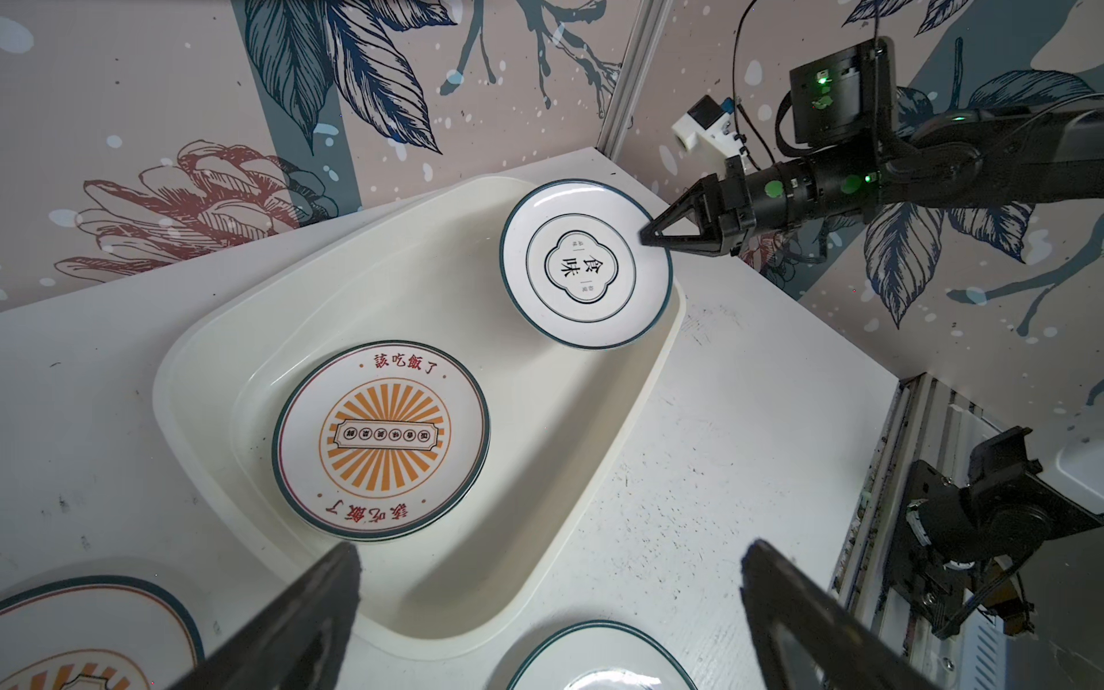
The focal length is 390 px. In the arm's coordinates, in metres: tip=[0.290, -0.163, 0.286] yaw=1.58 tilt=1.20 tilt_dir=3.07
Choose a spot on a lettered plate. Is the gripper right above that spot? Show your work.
Lettered plate: at (588, 283)
Spot straight below the gripper: (469, 661)
Offset right in the picture ≈ 0.078 m
Offset up in the picture ≈ 0.278 m
Picture right, in the arm's axes = (cos(yaw), sin(yaw)) = (cos(1.58), sin(1.58)) = (-0.009, 1.000)
Picture up, in the arm's axes = (-sin(yaw), cos(yaw)) = (-1.000, -0.009)
Move = offset right × picture right + offset up × picture up = 0.078 × (-0.009, 1.000) + 0.278 × (-1.000, -0.009) = (-0.279, 0.075) m
New position = tip + move = (0.290, -0.163) + (-0.279, 0.075) = (0.011, -0.088) m
Distance to move = √((-0.279)² + 0.075²) = 0.289 m
Lined up (within 0.02 m)? 0.289 ≥ 0.02, so no
